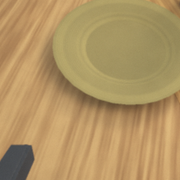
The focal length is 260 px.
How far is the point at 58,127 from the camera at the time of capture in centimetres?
25.7

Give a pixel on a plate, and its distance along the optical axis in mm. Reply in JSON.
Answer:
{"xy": [124, 50], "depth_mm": 301}

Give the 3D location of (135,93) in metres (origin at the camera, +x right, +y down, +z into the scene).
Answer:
(0.045, 0.004, 0.259)

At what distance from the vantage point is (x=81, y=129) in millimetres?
255

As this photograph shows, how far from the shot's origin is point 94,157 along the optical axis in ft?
0.787

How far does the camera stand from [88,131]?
253mm

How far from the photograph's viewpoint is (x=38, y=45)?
1.028ft

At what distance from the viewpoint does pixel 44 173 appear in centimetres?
23.4

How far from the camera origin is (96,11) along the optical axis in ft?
1.077

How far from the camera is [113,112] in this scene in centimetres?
26.3
